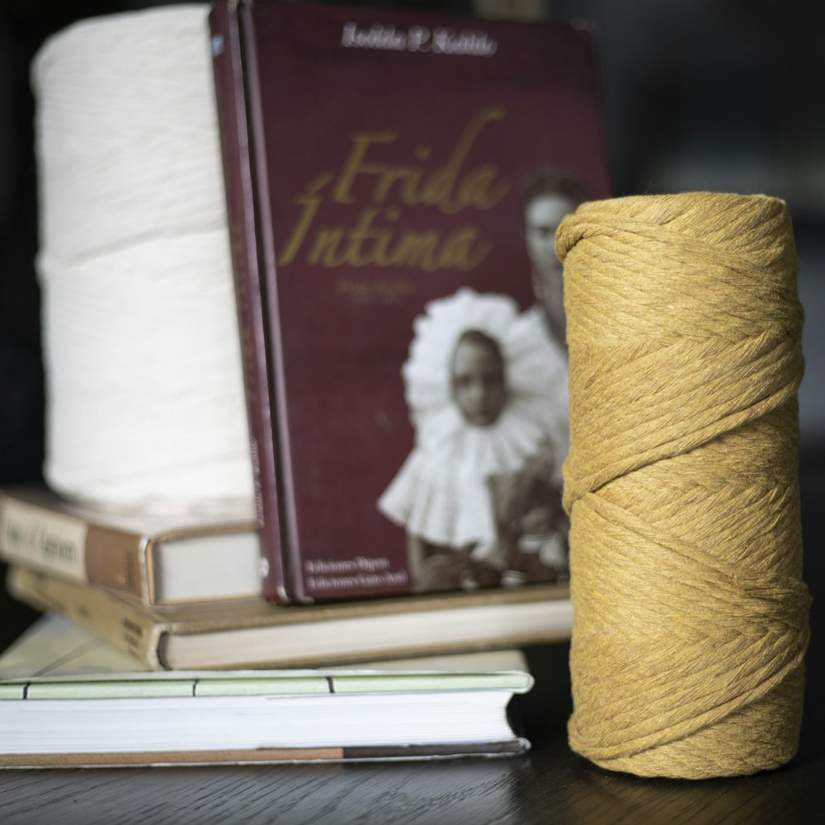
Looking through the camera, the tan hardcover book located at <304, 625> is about 551 millimetres away.
